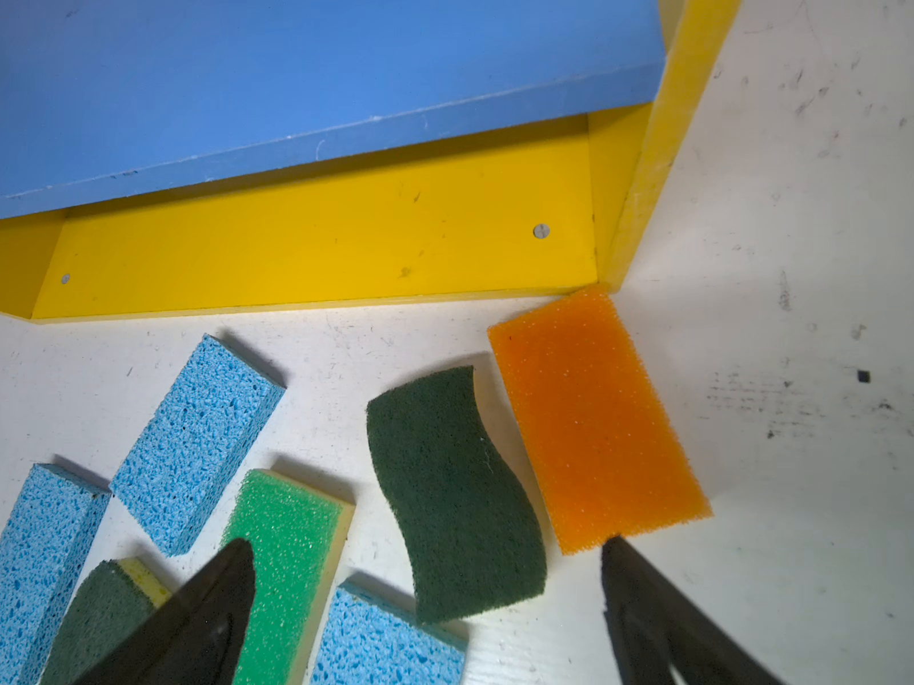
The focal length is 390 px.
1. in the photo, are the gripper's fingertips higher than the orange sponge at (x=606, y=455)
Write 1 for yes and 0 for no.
0.
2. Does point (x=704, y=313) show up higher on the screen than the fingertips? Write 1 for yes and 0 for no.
1.
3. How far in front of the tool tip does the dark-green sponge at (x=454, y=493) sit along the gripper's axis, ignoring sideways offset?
Around 79 mm.
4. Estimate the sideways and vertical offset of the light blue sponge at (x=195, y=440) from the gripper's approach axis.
156 mm left, then 91 mm down.
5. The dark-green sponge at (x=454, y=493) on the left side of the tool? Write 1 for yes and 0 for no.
0
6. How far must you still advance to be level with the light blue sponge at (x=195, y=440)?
Around 144 mm.
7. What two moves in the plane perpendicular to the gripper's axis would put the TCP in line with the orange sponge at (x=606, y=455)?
89 mm right, then 45 mm down.
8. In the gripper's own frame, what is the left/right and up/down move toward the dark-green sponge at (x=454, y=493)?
15 mm right, then 68 mm down.
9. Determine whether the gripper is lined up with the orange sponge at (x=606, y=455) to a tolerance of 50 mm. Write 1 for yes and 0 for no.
0
